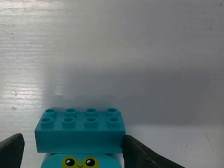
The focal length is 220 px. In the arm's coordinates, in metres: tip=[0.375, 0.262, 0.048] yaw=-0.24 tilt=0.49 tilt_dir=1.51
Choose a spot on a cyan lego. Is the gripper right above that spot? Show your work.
Cyan lego: pixel (80, 129)
Spot straight below the gripper: (72, 137)
Offset right in the image ≈ 0.005 m
Offset up in the image ≈ 0.006 m
Image right, in the arm's axes = (cos(yaw), sin(yaw)) = (cos(-0.24), sin(-0.24)) = (0.971, -0.238)
Image up, in the arm's axes = (-sin(yaw), cos(yaw)) = (0.238, 0.971)
Move = offset right * image right + offset up * image up = 0.005 * (0.971, -0.238) + 0.006 * (0.238, 0.971) = (0.006, 0.005) m
Goal = tip + move = (0.375, 0.262) + (0.006, 0.005) = (0.381, 0.267) m
Distance to move = sqrt(0.006^2 + 0.005^2) = 0.008 m
Lined up (within 0.02 m)? 0.008 < 0.02, so yes
